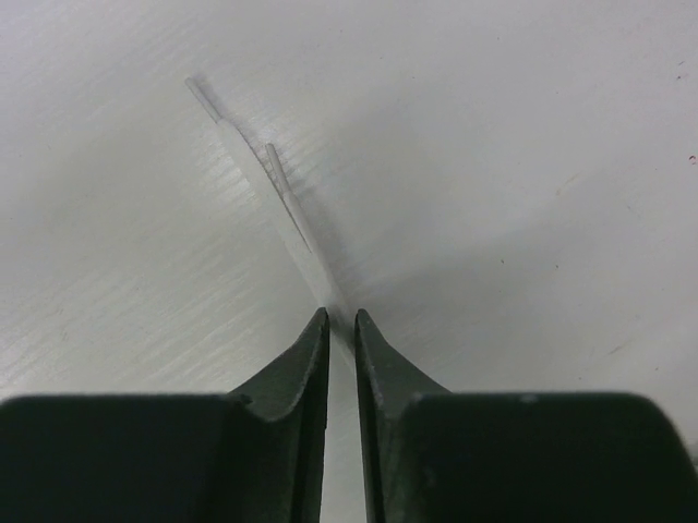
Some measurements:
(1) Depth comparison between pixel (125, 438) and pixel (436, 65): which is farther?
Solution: Pixel (436, 65).
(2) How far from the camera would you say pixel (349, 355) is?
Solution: 15.3 cm.
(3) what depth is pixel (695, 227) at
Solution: 15.3 cm.
